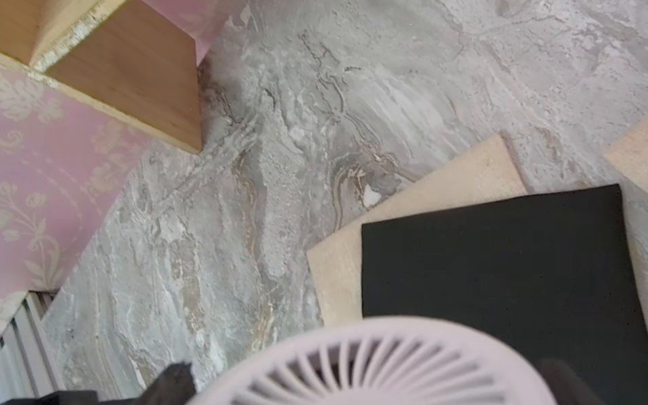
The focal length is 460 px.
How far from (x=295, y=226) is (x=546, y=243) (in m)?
0.249

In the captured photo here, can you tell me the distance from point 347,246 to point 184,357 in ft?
0.729

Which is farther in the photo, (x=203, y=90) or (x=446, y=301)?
(x=203, y=90)

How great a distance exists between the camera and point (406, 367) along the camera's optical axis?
87mm

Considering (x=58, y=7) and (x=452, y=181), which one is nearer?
(x=452, y=181)

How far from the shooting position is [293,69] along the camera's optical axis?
21.95 inches

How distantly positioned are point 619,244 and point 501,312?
3.66 inches

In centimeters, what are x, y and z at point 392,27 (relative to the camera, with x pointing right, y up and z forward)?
(7.7, 18.2, 48.5)

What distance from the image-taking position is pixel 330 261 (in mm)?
451

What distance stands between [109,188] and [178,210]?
0.215m

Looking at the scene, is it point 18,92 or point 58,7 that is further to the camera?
point 18,92

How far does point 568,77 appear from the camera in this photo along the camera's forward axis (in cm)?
36.2

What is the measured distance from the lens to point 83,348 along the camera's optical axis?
63.8cm

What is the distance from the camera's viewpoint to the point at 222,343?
50.4 centimetres

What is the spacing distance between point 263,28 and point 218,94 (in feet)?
0.344

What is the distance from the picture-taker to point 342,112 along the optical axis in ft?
1.622

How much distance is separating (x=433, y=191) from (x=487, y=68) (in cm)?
12.0

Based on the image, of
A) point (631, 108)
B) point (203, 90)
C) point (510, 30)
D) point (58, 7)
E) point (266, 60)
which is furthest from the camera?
point (203, 90)

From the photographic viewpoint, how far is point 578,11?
0.369 meters

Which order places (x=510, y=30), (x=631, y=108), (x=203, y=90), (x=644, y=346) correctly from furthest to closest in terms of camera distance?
1. (x=203, y=90)
2. (x=510, y=30)
3. (x=631, y=108)
4. (x=644, y=346)

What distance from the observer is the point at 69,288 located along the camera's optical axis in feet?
2.293

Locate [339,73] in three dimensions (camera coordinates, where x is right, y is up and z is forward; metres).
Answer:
(0.020, 0.139, 0.511)

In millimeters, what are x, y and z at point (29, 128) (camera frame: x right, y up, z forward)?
(-396, 98, 646)
